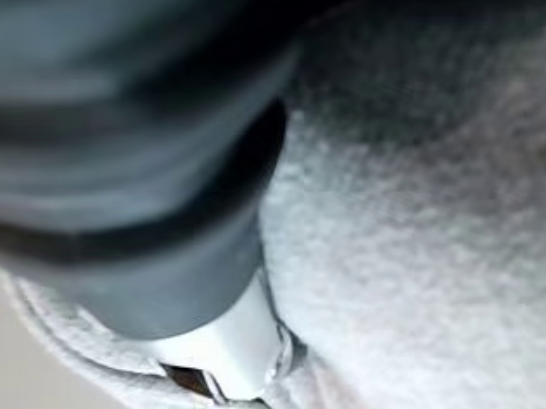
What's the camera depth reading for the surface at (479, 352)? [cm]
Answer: 7 cm
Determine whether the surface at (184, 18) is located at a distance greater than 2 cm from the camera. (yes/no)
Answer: yes
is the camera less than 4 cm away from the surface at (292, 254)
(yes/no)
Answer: no
